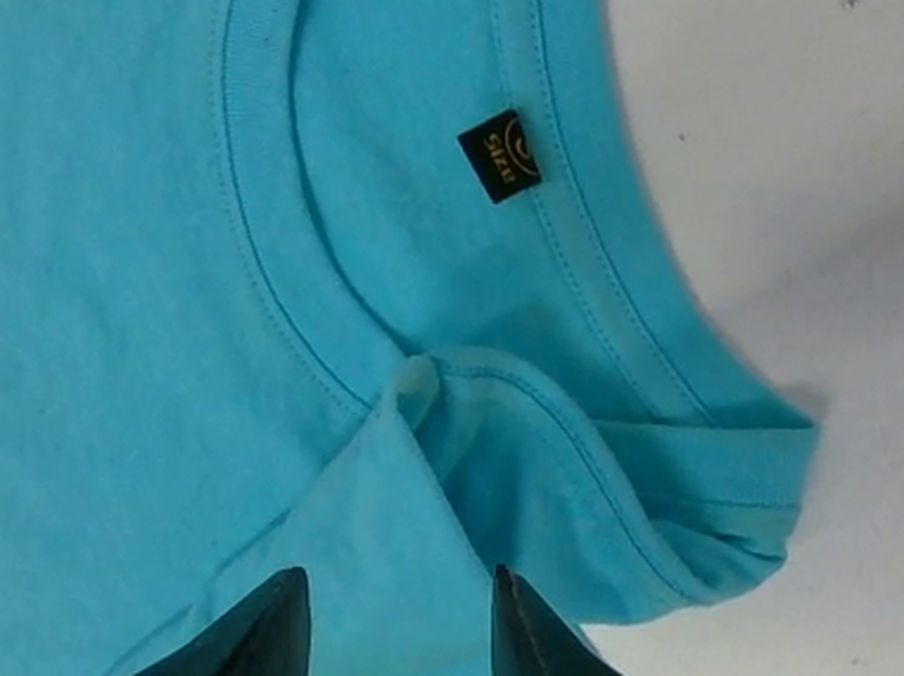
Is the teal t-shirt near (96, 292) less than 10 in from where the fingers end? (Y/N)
Y
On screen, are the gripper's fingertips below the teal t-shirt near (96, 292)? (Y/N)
Y
